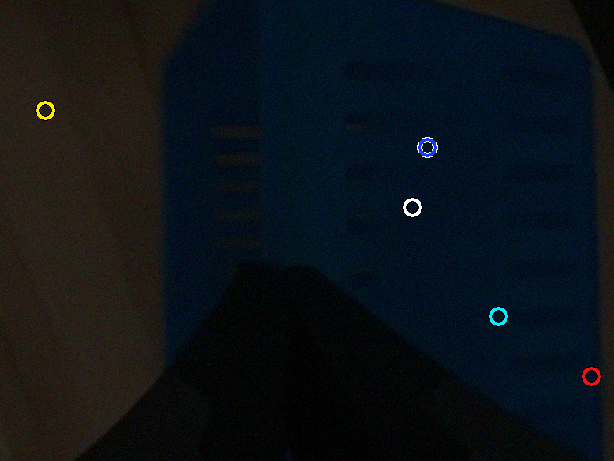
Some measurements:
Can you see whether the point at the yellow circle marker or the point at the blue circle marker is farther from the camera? point at the yellow circle marker
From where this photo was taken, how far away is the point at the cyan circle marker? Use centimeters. 13.1
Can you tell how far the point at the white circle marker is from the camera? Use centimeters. 12.3
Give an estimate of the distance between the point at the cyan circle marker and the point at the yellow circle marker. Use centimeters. 15.2
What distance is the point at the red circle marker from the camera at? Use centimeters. 14.0
